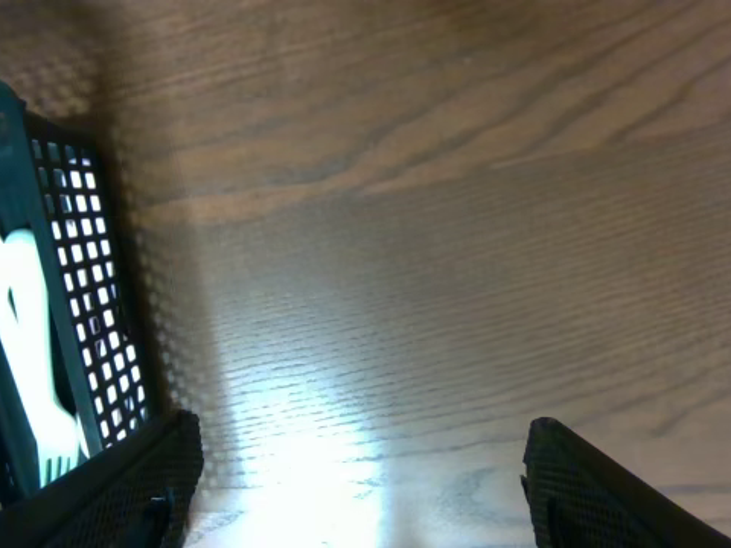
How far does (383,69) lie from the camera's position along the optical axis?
0.903 feet

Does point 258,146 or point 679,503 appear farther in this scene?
point 679,503

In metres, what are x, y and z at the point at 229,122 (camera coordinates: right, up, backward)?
(-0.078, 0.087, -0.282)

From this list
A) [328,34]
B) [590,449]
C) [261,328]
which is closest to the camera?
[590,449]

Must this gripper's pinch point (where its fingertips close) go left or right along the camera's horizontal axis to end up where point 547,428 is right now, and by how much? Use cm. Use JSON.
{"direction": "right", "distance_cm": 3.3}

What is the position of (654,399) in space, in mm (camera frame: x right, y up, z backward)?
(175, -76, -299)

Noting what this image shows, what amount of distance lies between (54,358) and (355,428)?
18.5 cm

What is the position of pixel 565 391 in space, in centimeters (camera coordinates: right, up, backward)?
(12.1, -7.2, -30.0)

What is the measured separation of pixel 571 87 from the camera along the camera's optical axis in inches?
10.77

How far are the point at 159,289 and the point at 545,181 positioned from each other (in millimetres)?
237

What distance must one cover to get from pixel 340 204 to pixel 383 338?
0.084 meters

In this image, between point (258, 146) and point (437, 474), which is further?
point (437, 474)

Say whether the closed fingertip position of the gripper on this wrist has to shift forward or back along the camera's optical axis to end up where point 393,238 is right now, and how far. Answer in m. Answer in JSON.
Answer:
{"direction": "forward", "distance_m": 0.194}

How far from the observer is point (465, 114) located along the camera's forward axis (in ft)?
0.910

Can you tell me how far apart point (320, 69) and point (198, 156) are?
86mm

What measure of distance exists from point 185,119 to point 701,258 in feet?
1.013

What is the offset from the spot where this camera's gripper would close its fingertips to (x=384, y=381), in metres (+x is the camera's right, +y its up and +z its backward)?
(0.013, -0.031, -0.208)

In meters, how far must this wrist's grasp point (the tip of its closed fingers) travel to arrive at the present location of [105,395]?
0.195

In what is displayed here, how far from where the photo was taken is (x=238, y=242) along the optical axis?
11.51 inches

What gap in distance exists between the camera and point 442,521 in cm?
31.6

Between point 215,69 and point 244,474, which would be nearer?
point 215,69

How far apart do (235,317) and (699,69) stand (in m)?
0.298

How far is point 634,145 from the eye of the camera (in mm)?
277

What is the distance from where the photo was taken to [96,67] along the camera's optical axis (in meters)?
0.279

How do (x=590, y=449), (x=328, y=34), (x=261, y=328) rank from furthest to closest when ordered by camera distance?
(x=261, y=328), (x=328, y=34), (x=590, y=449)

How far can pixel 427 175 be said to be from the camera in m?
0.283

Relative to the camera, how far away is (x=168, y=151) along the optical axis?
28.5 centimetres
